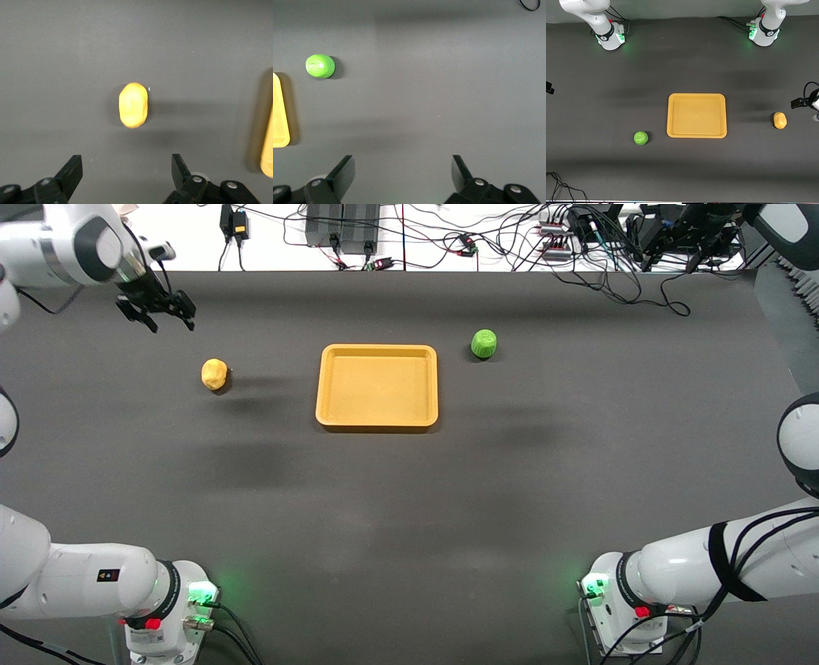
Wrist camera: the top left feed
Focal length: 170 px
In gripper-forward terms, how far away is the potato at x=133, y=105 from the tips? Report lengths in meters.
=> Looks like 0.159 m.
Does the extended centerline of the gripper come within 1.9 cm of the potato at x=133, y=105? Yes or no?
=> no
